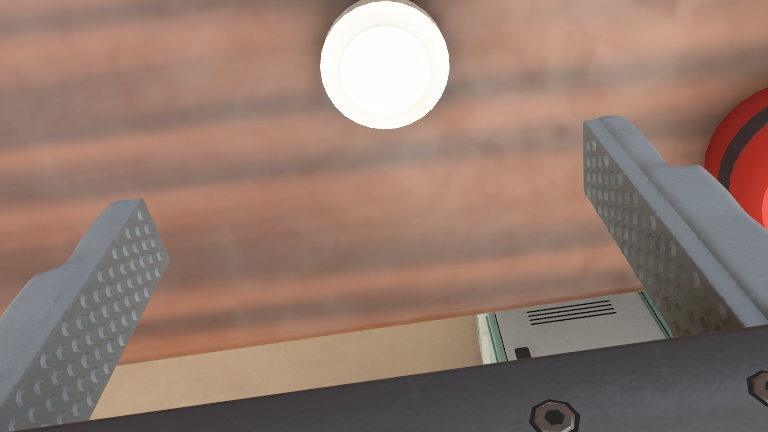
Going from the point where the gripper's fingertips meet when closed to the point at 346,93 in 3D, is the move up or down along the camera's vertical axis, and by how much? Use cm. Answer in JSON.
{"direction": "up", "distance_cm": 4.9}

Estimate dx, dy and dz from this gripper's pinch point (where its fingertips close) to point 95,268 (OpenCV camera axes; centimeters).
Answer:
(-5.6, 1.7, -2.6)

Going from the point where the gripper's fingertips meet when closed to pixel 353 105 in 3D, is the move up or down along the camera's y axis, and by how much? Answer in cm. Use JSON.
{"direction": "up", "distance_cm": 4.5}

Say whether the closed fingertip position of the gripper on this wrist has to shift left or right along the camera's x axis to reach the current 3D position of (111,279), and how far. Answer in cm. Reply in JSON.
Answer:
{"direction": "left", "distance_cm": 5.5}

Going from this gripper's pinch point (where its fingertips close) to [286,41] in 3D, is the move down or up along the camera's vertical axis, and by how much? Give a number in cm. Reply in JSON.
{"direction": "up", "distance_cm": 7.7}

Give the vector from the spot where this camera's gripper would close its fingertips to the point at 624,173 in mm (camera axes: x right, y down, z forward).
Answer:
(53, -3, -34)

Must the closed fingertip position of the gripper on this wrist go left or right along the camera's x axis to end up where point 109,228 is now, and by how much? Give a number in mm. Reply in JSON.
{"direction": "left", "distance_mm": 59}

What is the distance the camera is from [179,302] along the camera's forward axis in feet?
1.172

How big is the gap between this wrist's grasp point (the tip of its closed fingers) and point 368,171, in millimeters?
163

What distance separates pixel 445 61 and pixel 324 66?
0.054 metres

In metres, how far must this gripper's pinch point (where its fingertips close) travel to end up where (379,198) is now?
0.171

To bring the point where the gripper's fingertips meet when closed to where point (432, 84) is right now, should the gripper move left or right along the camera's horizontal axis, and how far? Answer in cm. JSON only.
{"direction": "right", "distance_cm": 2.7}

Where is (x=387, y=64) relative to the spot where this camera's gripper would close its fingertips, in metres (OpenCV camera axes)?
(0.007, -0.061, 0.107)

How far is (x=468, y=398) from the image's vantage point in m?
0.062

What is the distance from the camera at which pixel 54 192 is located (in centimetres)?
31.9

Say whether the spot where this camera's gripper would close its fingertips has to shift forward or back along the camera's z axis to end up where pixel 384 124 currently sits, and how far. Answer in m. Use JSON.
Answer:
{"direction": "forward", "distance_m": 0.126}

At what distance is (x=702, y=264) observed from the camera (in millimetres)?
92

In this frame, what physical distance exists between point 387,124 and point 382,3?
0.178ft

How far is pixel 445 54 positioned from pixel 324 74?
55 mm

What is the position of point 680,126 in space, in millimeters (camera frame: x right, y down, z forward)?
(152, -46, 304)
